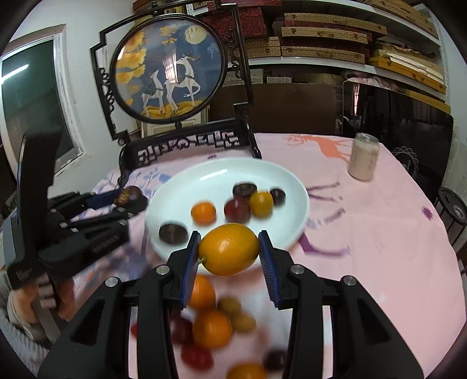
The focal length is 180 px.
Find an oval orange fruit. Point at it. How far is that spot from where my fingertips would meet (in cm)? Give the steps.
Where the fingertips would meet: at (232, 239), depth: about 12.9 cm
Oval orange fruit: at (229, 248), depth: about 10.0 cm
Ahead = object depth - fingertip depth = 10.0 - 12.9 = -2.9 cm
Right of the fingertips: about -0.2 cm
Down from the fingertips: about -0.3 cm
Total distance = sqrt(ahead^2 + right^2 + down^2) = sqrt((-2.9)^2 + (-0.2)^2 + (-0.3)^2) = 2.9 cm
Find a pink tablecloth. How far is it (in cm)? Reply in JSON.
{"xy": [365, 248], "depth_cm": 18.8}
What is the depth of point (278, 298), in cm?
6.0
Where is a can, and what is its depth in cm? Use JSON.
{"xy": [364, 157], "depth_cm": 28.3}
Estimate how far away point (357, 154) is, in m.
0.295
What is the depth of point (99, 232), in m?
0.108
